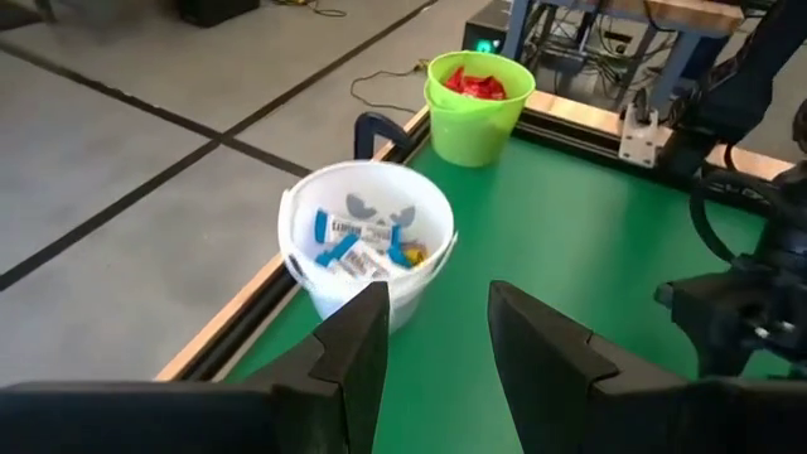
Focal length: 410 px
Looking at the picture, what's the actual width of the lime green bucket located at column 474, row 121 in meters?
0.124
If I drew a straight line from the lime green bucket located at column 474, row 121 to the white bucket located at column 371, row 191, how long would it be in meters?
0.194
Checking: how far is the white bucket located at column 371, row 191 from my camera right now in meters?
0.418
